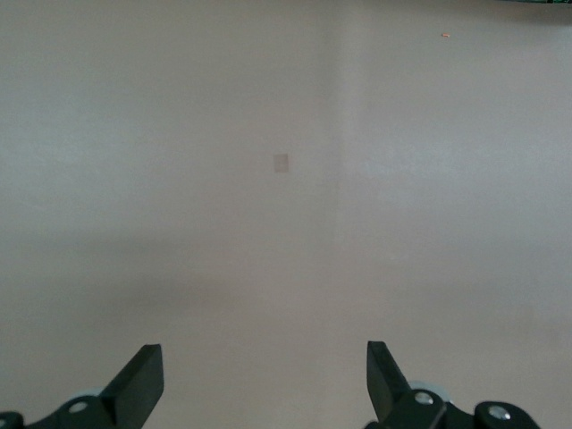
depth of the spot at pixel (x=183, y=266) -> 57.0 centimeters
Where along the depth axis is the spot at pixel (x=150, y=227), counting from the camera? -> 56.2 centimeters
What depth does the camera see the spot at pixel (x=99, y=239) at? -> 56.0 centimeters
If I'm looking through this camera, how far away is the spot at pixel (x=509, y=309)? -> 60.2 centimeters
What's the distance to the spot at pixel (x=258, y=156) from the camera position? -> 56.2 centimeters
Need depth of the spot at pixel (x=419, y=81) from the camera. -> 56.5 centimeters
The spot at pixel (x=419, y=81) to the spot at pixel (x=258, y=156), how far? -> 29.1 centimeters
